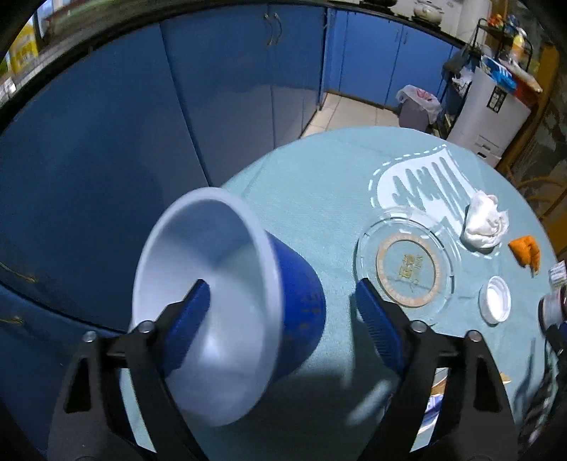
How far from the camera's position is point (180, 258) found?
0.380ft

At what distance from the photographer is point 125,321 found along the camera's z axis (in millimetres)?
305

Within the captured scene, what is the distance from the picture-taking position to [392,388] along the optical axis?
0.312 ft

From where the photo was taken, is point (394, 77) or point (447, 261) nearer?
point (447, 261)

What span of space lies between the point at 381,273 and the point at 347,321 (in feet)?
0.133

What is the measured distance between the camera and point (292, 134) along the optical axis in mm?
980

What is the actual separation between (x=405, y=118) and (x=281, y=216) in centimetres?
154.9

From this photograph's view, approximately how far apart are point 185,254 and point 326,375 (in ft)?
0.356

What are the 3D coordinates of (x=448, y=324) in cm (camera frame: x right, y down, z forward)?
(12.0, 7.0, 11.3)

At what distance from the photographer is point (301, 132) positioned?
1117mm

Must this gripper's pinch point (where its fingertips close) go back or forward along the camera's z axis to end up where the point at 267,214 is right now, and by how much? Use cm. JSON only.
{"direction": "forward", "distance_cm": 3.1}

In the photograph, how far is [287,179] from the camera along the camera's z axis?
179 mm

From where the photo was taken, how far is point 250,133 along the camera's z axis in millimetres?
574

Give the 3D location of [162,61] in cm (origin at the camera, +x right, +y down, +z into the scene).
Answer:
(-17.4, -24.0, 21.1)

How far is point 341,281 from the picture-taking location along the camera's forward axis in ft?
0.442

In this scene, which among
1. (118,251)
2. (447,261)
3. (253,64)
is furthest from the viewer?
(253,64)

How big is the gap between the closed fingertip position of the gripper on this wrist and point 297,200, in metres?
0.068

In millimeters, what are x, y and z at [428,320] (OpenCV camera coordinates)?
(101, 64, 116)

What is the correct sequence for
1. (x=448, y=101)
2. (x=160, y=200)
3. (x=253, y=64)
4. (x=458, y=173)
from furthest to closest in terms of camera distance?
(x=448, y=101) → (x=253, y=64) → (x=160, y=200) → (x=458, y=173)

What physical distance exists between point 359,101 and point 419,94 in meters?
0.500

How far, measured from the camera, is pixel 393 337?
6.7 centimetres

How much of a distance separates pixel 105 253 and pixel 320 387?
0.321 meters

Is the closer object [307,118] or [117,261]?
[117,261]

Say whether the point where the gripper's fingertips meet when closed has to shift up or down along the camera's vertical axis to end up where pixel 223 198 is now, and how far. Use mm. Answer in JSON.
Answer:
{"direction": "up", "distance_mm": 48}

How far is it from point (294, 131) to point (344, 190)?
0.921 metres

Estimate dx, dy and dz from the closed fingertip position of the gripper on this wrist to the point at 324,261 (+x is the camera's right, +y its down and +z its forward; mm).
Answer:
(28, -13, 11)

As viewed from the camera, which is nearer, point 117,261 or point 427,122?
point 117,261
